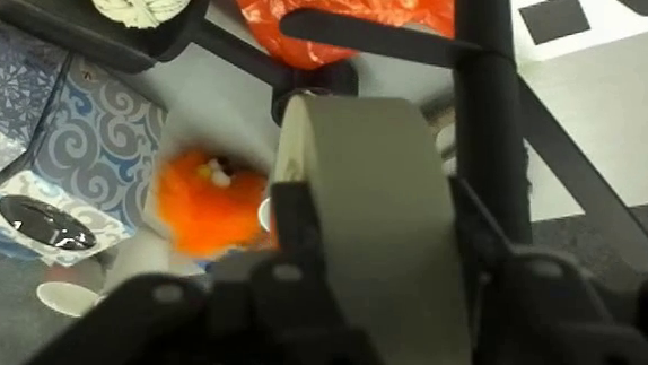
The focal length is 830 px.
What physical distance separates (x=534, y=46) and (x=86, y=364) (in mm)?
607

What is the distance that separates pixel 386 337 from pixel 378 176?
31 millimetres

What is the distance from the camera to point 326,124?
17.0cm

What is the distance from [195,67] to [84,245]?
0.630ft

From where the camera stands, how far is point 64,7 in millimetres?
593

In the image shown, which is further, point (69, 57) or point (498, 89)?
point (69, 57)

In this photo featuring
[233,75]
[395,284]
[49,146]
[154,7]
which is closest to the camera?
[395,284]

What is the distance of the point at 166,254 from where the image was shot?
0.907 meters

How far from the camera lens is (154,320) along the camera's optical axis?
4.40 inches

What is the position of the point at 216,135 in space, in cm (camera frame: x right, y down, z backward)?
(-10.4, -4.6, -78.7)

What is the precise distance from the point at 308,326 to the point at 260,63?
55.2 centimetres

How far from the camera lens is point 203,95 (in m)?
0.742

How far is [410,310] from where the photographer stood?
0.145 m

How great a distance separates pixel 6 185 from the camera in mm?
664

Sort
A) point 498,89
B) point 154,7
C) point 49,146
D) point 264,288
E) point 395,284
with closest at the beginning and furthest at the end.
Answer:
point 264,288 → point 395,284 → point 498,89 → point 154,7 → point 49,146

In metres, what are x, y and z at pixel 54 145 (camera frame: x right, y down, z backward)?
(-0.222, -0.030, -0.661)

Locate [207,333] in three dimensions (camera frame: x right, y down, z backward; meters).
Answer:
(-0.017, 0.022, -0.119)

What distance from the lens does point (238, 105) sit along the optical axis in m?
0.749

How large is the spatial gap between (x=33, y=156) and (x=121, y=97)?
0.376ft

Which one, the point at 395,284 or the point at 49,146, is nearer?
the point at 395,284

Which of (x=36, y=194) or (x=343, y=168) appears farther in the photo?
(x=36, y=194)

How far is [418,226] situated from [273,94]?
1.760ft

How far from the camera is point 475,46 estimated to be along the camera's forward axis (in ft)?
0.945
